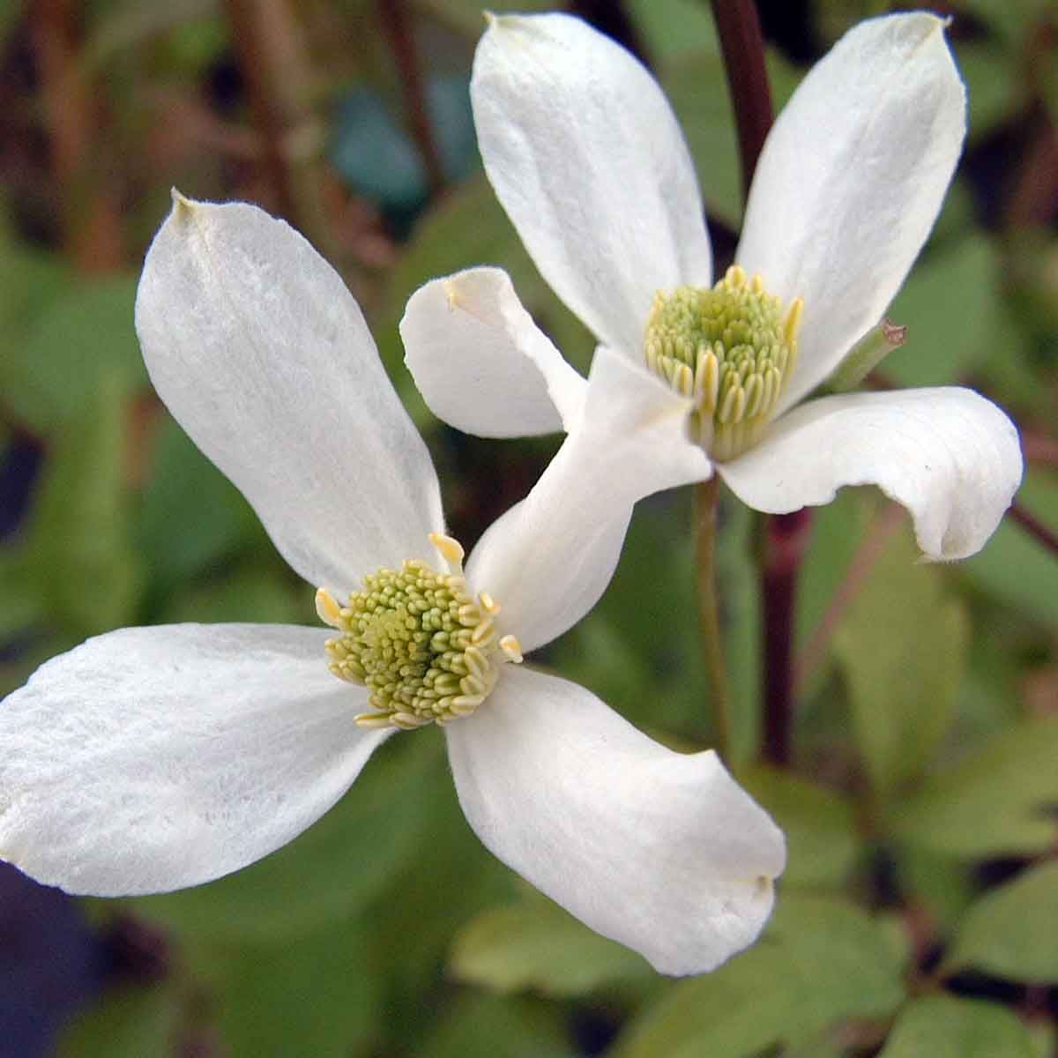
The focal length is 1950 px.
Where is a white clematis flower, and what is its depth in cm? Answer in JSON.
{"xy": [761, 310], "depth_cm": 16.9}
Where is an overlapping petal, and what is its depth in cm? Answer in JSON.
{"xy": [853, 181], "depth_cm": 16.7}
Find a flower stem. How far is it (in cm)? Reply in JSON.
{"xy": [711, 612], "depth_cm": 16.9}
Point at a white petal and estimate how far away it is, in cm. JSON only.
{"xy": [285, 391], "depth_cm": 16.1}
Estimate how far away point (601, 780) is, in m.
0.148
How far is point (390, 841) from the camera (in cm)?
23.8
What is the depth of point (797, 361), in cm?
17.2
